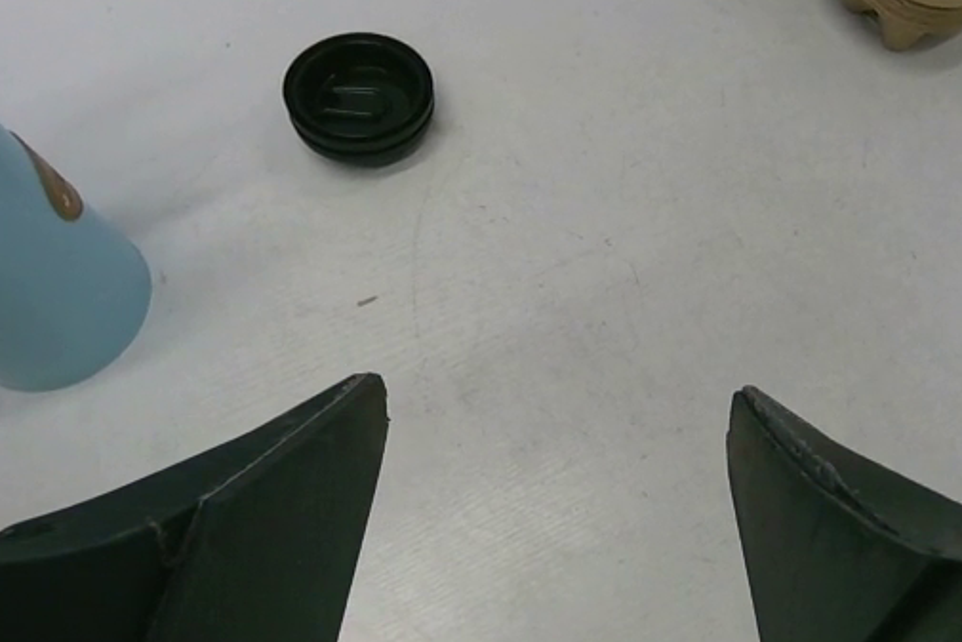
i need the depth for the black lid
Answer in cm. 47.5
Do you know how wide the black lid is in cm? 8.8
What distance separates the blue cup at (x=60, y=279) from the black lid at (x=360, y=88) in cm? 20.4
